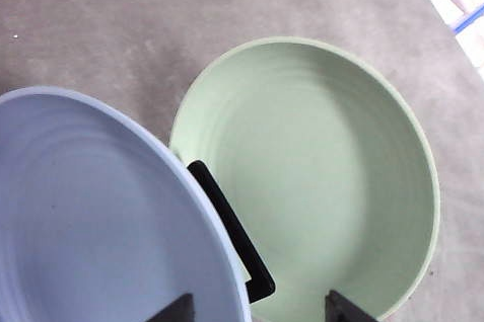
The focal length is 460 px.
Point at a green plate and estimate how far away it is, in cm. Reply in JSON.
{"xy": [324, 173], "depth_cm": 31.1}
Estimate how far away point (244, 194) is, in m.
0.337
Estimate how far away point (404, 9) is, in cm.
68.9
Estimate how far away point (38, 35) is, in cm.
37.2
